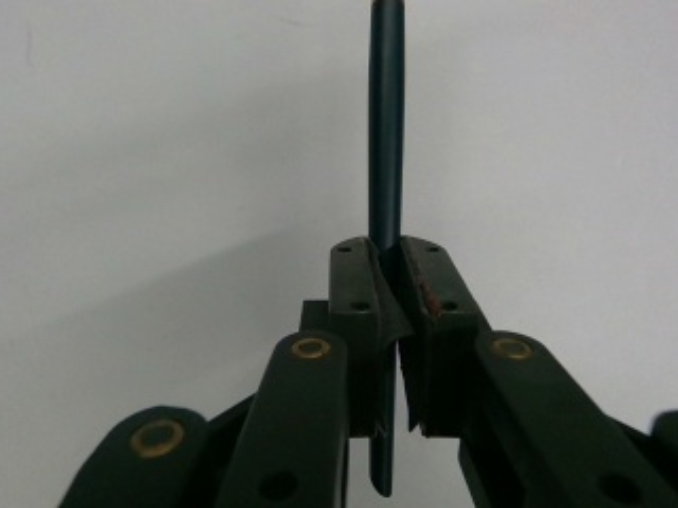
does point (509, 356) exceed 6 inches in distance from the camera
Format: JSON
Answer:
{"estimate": false}
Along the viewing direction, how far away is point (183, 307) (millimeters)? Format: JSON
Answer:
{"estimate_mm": 134}
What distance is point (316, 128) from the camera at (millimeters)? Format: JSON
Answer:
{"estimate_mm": 149}
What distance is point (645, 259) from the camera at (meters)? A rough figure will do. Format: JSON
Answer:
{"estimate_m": 0.16}
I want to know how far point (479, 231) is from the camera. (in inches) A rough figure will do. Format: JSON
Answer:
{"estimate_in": 6}
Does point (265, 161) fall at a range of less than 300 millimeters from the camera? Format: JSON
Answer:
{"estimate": true}
